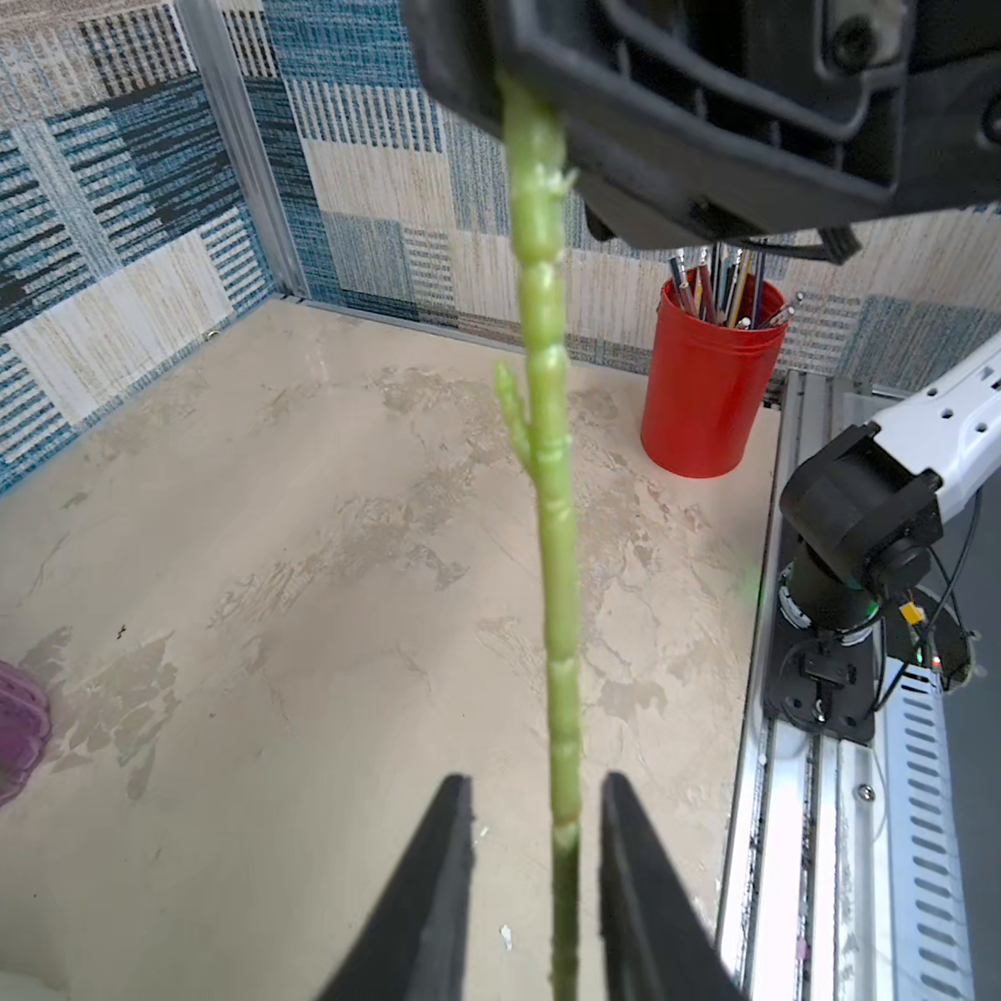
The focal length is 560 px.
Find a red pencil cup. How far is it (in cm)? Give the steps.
Position in the image: (714, 363)
Endpoints: (650, 369), (761, 406)
Apparent span = sqrt((761 - 650)**2 + (406 - 369)**2) = 117 px
Actual span ~ 10.4 cm
Distance from the camera = focal length * actual span / apparent span = 560 * 10.4 / 117 = 49.8 cm
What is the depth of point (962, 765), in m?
0.371
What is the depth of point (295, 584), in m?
0.482
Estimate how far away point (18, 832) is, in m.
0.357
